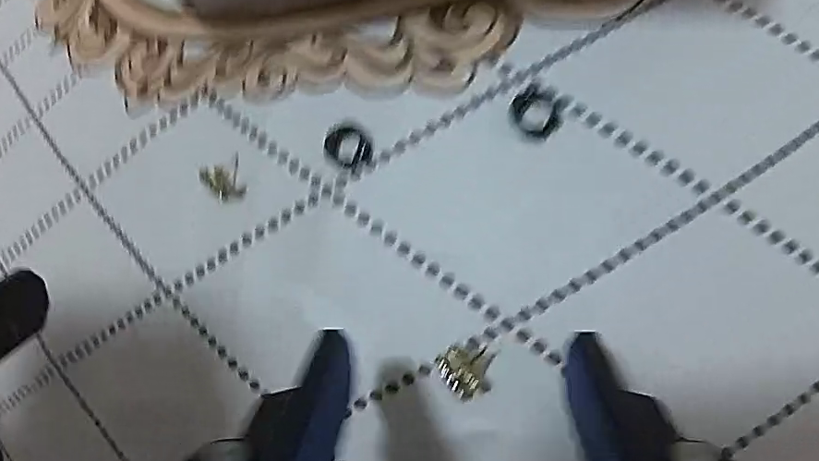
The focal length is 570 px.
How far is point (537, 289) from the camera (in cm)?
14.2
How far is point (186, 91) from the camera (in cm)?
18.4
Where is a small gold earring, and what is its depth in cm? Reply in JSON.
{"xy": [465, 369], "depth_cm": 14.0}
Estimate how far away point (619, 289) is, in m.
0.14
